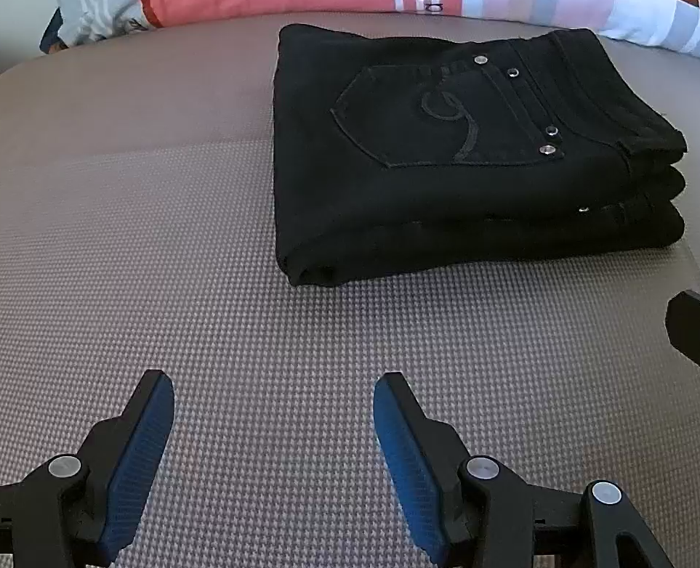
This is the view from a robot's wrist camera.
Checking: how far is point (x=137, y=258) from point (x=94, y=530)? Answer in inches.
=> 7.8 inches
Checking: how far is point (x=283, y=329) from point (x=440, y=462)? Answer in inches.
=> 5.2 inches
Checking: how far is point (x=412, y=223) from point (x=581, y=428)? Answer in inches.
=> 4.9 inches
